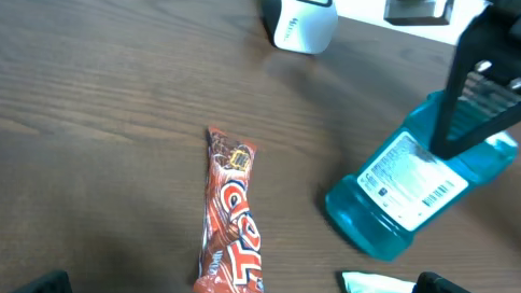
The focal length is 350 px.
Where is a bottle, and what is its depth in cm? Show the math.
Position in the image: (383, 200)
Opposite edges: (385, 142), (447, 206)
Size in pixels = √((447 - 385)² + (206 - 142)²) = 89 px
True size ≈ 6.4 cm
Distance = focal length × true size / size in pixels = 350 × 6.4 / 89 = 25.2 cm
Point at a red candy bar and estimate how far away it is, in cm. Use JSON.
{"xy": [228, 284], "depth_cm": 23.0}
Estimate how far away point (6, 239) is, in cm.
23.3
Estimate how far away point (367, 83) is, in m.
0.515
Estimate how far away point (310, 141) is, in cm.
39.3
